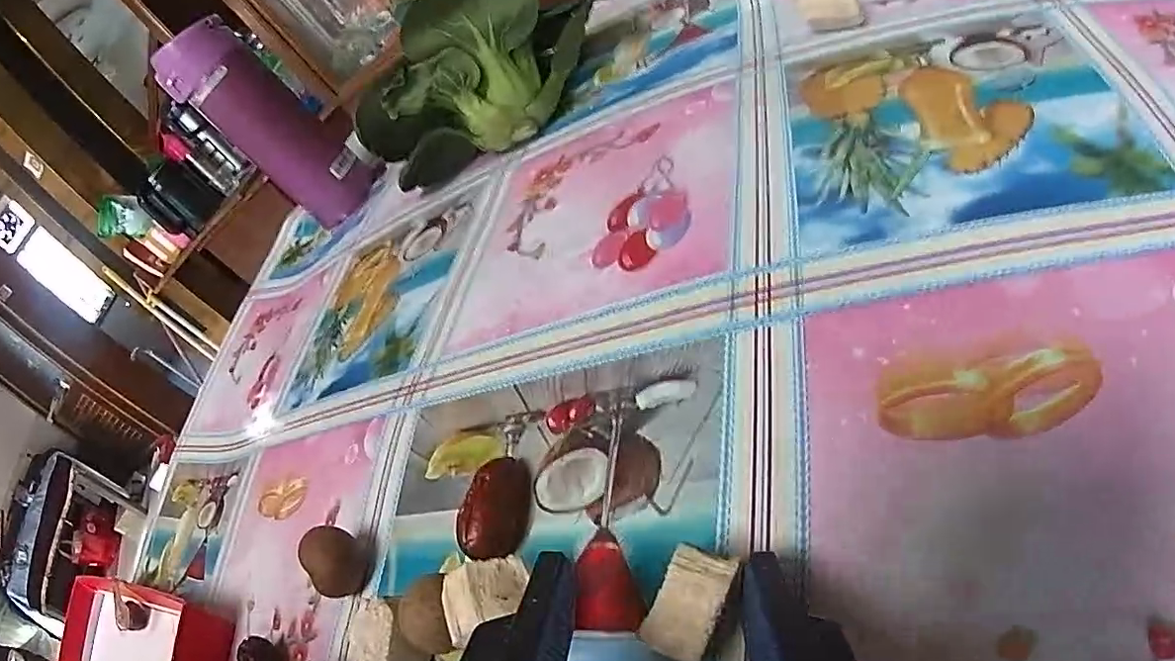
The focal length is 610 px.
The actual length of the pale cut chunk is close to 0.02m.
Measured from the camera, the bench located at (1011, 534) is 0.11m away.
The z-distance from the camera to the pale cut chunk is 0.11m.
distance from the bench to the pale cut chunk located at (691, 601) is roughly 0.07m
